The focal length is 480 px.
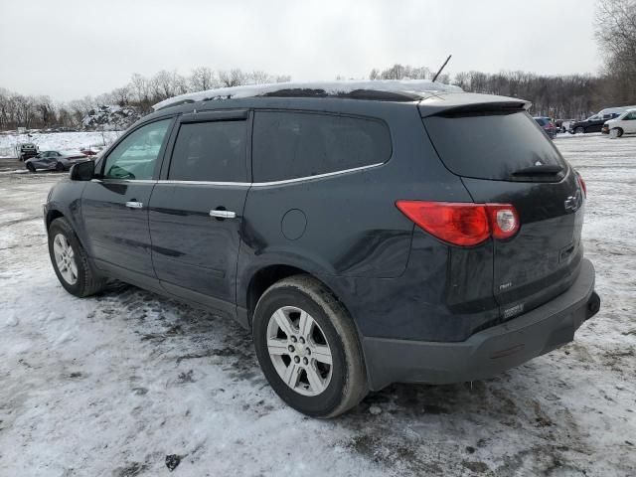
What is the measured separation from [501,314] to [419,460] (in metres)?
0.81

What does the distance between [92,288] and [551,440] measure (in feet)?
13.2

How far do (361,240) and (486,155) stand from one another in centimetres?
73

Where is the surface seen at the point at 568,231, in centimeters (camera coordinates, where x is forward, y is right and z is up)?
(258, 135, 4)

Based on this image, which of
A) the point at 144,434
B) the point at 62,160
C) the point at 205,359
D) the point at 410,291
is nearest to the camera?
the point at 410,291

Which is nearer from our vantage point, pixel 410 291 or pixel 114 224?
pixel 410 291

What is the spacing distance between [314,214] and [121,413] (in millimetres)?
1613

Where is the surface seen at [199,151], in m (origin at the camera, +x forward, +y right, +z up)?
(3.32, -0.82, 0.60)

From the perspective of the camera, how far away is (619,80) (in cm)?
5738

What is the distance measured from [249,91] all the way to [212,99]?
14.2 inches

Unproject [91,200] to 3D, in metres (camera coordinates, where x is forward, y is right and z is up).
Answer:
(4.22, -1.99, 0.34)

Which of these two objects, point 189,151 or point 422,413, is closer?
point 422,413

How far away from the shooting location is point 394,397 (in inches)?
112

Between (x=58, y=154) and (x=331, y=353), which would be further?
(x=58, y=154)

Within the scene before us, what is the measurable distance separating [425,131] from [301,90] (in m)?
0.93

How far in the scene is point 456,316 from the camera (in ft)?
7.00

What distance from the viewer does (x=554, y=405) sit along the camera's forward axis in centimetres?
272

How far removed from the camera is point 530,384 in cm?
294

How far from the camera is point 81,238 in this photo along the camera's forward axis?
4.44m

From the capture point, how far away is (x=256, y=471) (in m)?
2.28

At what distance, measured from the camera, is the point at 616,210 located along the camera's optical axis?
25.6 feet

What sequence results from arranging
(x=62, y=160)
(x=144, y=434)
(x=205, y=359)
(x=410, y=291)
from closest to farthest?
(x=410, y=291) → (x=144, y=434) → (x=205, y=359) → (x=62, y=160)

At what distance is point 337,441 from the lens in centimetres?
247
